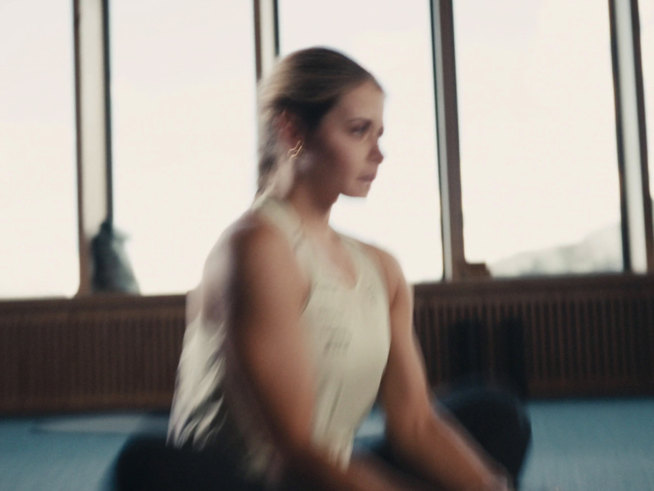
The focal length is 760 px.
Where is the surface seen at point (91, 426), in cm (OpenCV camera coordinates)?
(-114, 88, 370)

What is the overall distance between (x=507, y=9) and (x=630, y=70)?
0.81 m

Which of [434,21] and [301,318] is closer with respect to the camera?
[301,318]

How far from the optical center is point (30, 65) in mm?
4745

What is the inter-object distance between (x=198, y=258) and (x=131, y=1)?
5.49ft

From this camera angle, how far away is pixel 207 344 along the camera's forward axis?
35.2 inches

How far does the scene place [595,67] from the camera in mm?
4503

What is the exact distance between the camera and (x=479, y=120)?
14.9ft

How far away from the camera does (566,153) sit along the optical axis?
449 cm

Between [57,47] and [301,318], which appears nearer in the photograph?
[301,318]

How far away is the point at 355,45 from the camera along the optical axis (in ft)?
15.4

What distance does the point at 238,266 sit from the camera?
2.73ft

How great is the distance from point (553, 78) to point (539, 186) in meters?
0.65

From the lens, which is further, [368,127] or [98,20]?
[98,20]

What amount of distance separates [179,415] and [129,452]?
5.1 inches

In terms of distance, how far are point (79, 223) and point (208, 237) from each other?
75 centimetres

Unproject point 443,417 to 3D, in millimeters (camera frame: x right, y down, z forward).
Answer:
(165, 243, 1067)

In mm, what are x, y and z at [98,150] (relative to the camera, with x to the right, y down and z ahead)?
(-1400, -579, 4714)

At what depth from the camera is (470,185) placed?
14.7 ft

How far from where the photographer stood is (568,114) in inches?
177

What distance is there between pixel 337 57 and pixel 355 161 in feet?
0.41
